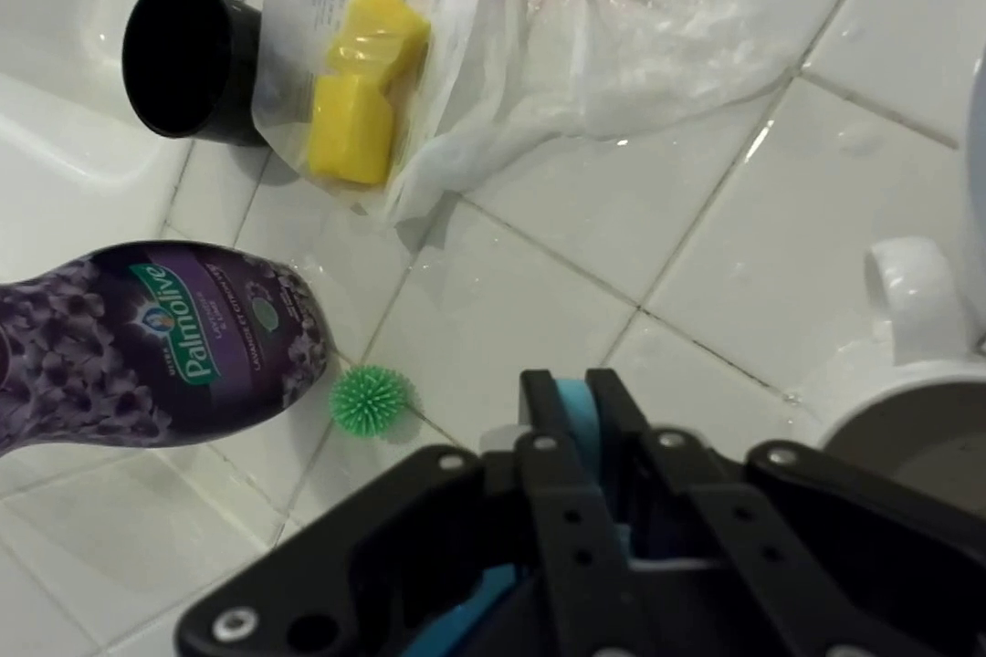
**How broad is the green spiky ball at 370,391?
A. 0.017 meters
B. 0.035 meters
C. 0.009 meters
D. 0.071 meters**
B

